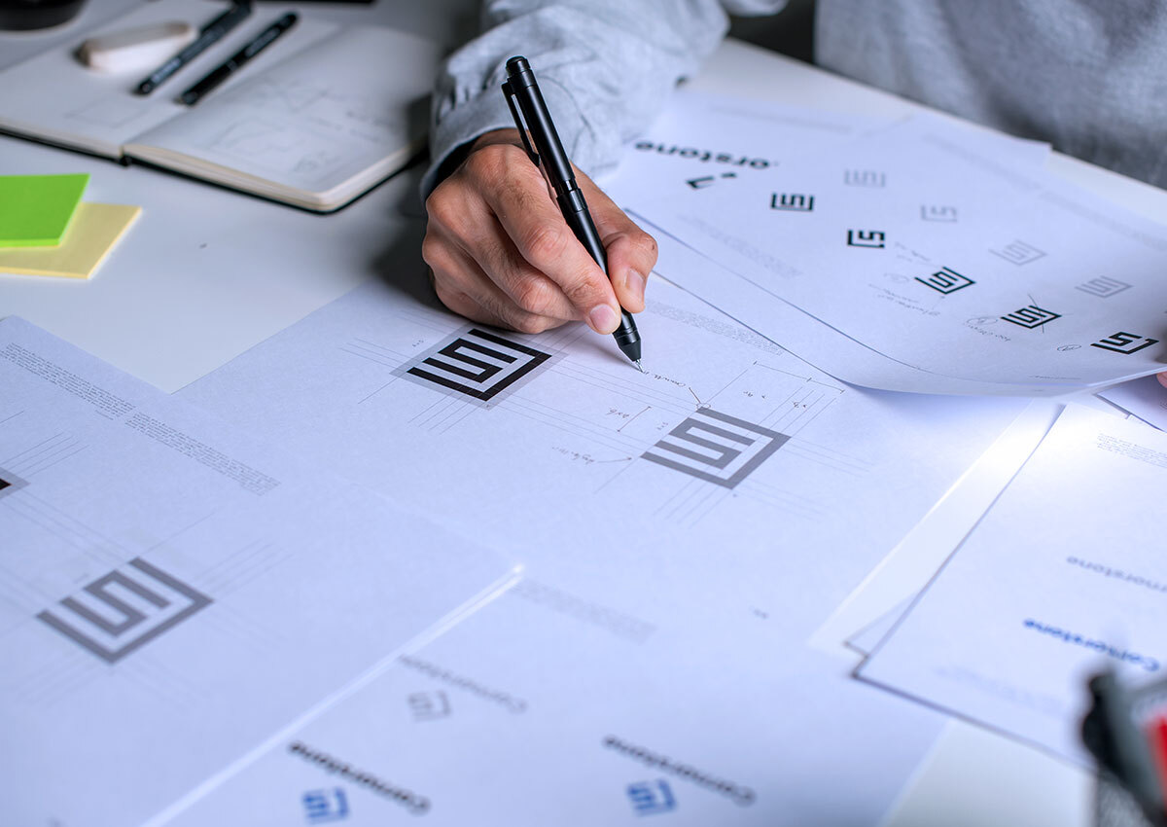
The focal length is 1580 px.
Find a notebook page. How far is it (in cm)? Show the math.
Pixel: (309, 120)
Edge pixels: (127, 152), (431, 82)
Span in pixels = √((431 - 127)² + (152 - 82)²) = 312 px
Real span ≈ 15.0 cm
Distance = focal length · real span / span in pixels = 1580 · 15.0 / 312 = 76.0 cm
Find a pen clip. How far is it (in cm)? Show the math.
Pixel: (519, 122)
Edge pixels: (504, 83), (536, 164)
Span in pixels = √((536 - 504)² + (164 - 83)²) = 87 px
Real span ≈ 3.4 cm
Distance = focal length · real span / span in pixels = 1580 · 3.4 / 87 = 61.7 cm
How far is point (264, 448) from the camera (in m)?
0.57
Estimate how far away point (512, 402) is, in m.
0.60
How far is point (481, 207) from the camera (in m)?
0.64
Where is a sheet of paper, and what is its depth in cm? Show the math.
Pixel: (618, 448)
Edge pixels: (186, 389), (933, 500)
Span in pixels = √((933 - 186)² + (500 - 389)²) = 755 px
Real span ≈ 27.3 cm
Distance = focal length · real span / span in pixels = 1580 · 27.3 / 755 = 57.1 cm
